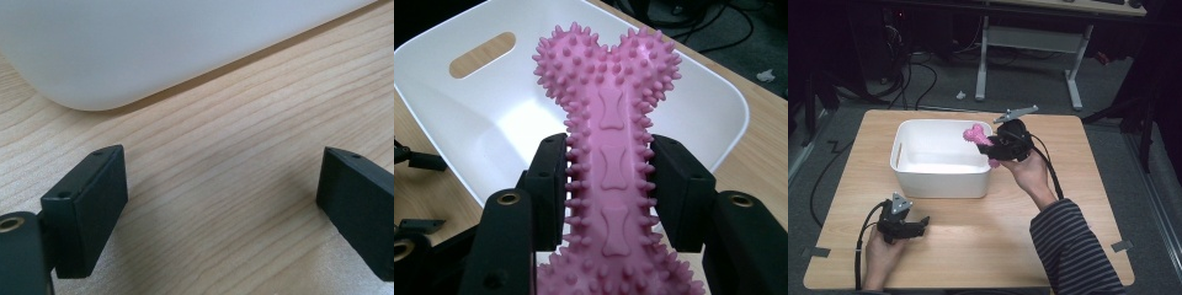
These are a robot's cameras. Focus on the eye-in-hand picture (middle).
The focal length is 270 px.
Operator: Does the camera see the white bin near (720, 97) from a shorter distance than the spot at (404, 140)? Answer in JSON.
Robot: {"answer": true}
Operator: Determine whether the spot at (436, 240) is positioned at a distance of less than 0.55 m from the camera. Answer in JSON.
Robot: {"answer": true}
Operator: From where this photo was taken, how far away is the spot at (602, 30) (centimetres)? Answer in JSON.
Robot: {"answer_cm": 26.4}
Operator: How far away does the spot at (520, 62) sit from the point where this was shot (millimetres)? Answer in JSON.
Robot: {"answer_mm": 329}
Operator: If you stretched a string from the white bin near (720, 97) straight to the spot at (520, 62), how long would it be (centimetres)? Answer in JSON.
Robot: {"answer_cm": 23.4}
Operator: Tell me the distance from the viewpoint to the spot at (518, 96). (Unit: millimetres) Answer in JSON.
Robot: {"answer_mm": 361}
